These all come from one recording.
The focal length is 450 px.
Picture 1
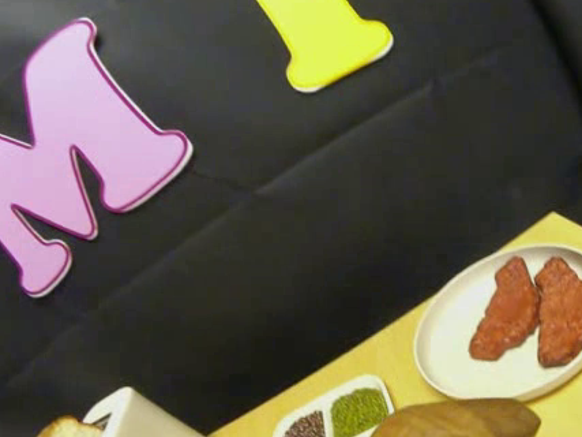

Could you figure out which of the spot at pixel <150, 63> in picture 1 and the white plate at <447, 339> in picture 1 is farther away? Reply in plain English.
Of the spot at pixel <150, 63> in picture 1 and the white plate at <447, 339> in picture 1, the more distant from the viewpoint is the spot at pixel <150, 63> in picture 1.
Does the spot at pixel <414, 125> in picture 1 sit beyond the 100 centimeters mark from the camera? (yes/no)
no
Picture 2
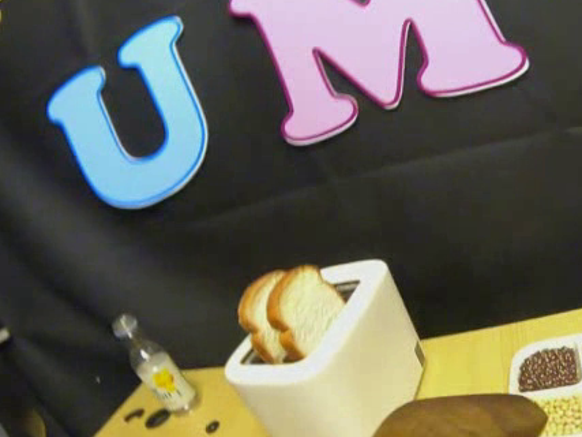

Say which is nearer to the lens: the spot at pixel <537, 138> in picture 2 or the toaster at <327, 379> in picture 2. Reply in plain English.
Between the spot at pixel <537, 138> in picture 2 and the toaster at <327, 379> in picture 2, the lens is nearest to the toaster at <327, 379> in picture 2.
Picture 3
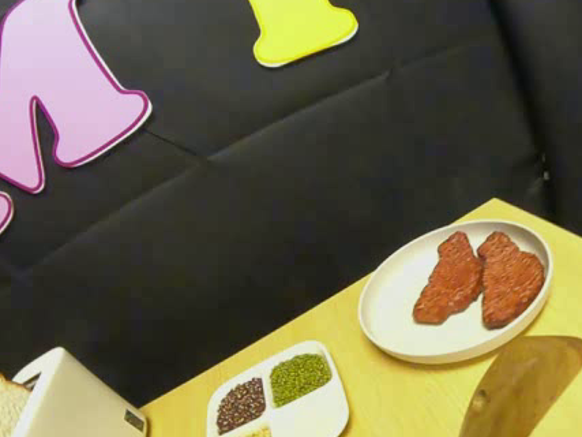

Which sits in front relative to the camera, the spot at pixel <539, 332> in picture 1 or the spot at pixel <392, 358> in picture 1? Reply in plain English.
Looking at the spot at pixel <539, 332> in picture 1 and the spot at pixel <392, 358> in picture 1, the camera sits closer to the spot at pixel <539, 332> in picture 1.
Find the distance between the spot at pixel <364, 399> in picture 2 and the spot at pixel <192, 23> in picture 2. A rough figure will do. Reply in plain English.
Between the spot at pixel <364, 399> in picture 2 and the spot at pixel <192, 23> in picture 2, the distance is 66 centimeters.
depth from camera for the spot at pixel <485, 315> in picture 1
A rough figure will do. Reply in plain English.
The image puts the spot at pixel <485, 315> in picture 1 at a depth of 42 centimeters.
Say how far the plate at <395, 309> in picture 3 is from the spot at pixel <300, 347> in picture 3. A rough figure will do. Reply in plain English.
As the crow flies, the plate at <395, 309> in picture 3 to the spot at pixel <300, 347> in picture 3 is 12 centimeters.
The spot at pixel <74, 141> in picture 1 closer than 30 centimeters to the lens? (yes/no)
no
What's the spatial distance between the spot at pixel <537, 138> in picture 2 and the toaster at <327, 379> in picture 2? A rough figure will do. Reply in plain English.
Straight-line distance, the spot at pixel <537, 138> in picture 2 to the toaster at <327, 379> in picture 2: 45 centimeters.
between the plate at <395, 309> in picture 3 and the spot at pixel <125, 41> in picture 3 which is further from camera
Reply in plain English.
Of the pair the plate at <395, 309> in picture 3 and the spot at pixel <125, 41> in picture 3, the one farther out is the spot at pixel <125, 41> in picture 3.
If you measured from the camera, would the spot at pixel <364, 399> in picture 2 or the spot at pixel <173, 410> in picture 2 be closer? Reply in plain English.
Of the spot at pixel <173, 410> in picture 2 and the spot at pixel <364, 399> in picture 2, the one nearer the lens is the spot at pixel <364, 399> in picture 2.
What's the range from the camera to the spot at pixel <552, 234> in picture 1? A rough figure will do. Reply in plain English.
From the lens, the spot at pixel <552, 234> in picture 1 is about 49 centimeters away.
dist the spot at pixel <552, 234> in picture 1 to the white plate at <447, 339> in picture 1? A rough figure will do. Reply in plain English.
The segment joining the spot at pixel <552, 234> in picture 1 and the white plate at <447, 339> in picture 1 has a length of 22 centimeters.
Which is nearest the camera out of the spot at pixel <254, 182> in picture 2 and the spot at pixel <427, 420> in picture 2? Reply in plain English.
Of the spot at pixel <254, 182> in picture 2 and the spot at pixel <427, 420> in picture 2, nearest the camera position is the spot at pixel <427, 420> in picture 2.
